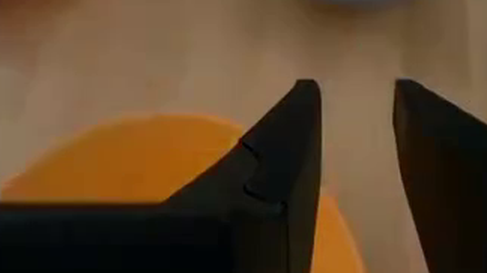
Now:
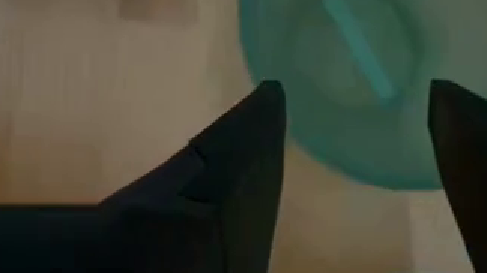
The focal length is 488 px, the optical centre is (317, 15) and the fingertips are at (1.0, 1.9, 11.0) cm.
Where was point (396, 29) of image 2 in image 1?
out of view
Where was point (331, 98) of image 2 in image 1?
out of view
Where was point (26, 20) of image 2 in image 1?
[327, 86]
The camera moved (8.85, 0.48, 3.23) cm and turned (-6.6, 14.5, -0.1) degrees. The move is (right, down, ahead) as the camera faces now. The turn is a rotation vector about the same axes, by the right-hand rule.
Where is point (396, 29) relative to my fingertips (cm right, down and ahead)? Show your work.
Match in image 1: out of view, so can't triangulate
Estimated depth ≈ 32.2 cm
Right of the camera = (x - centre x) * depth / focal length = (396 - 317) * 32.2 / 488 = 5.2 cm
Down from the camera = (y - centre y) * depth / focal length = (29 - 15) * 32.2 / 488 = 0.9 cm
Offset = (right, down, depth) - fingertips = (5.2, 0.9, 32.2) - (1.0, 1.9, 11.0) = (4.2, -1.0, 21.2) cm
Between the fingers? no
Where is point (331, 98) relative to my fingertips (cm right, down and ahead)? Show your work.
Match in image 1: out of view, so can't triangulate
Estimated depth ≈ 29.4 cm
Right of the camera = (x - centre x) * depth / focal length = (331 - 317) * 29.4 / 488 = 0.8 cm
Down from the camera = (y - centre y) * depth / focal length = (98 - 15) * 29.4 / 488 = 5.0 cm
Offset = (right, down, depth) - fingertips = (0.8, 5.0, 29.4) - (1.0, 1.9, 11.0) = (-0.2, 3.1, 18.4) cm
Between the fingers? no
